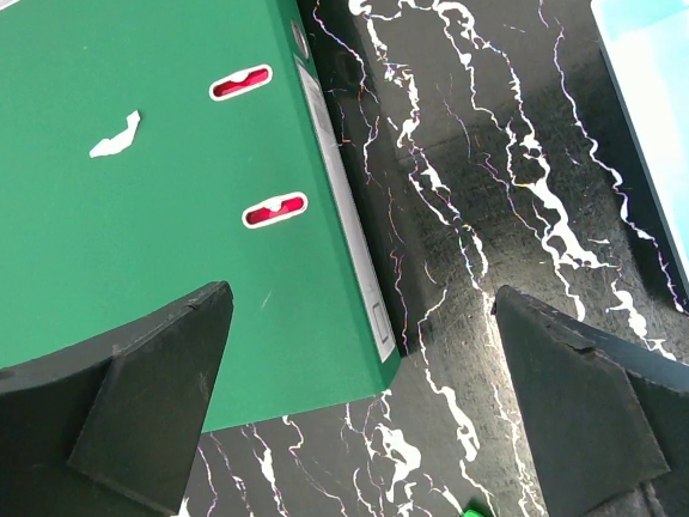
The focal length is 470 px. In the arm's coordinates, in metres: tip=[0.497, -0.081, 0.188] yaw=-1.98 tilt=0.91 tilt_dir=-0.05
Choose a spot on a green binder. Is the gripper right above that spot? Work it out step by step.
Green binder: pixel (129, 182)
Spot straight below the gripper: (473, 256)
Gap right in the picture ~ -0.197 m
Gap up in the picture ~ 0.045 m
Picture right, in the arm's axes = (cos(yaw), sin(yaw)) = (cos(-1.98), sin(-1.98)) = (-0.398, -0.917)
Picture up, in the arm's axes = (-sin(yaw), cos(yaw)) = (0.917, -0.398)
Move = gap right * picture right + gap up * picture up = -0.197 * (-0.398, -0.917) + 0.045 * (0.917, -0.398) = (0.120, 0.163) m
Goal = tip + move = (0.497, -0.081) + (0.120, 0.163) = (0.617, 0.082) m
Length of the move = sqrt(0.120**2 + 0.163**2) = 0.202 m
Lined up (within 0.02 m)? 0.202 >= 0.02, so no
